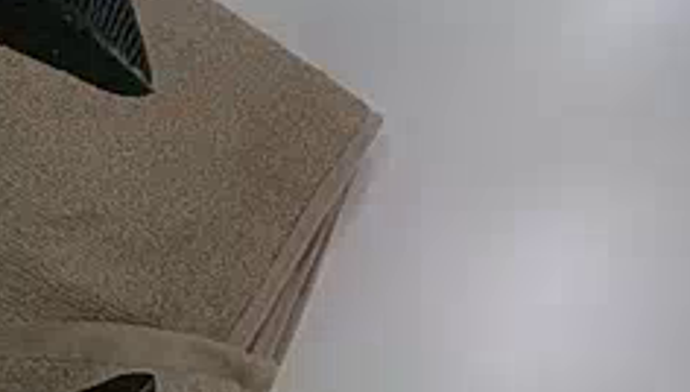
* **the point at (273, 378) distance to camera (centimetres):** 26
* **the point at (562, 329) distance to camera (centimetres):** 36
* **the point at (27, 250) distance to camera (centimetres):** 24
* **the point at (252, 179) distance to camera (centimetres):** 29
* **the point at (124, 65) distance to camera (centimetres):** 18
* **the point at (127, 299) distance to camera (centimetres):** 25
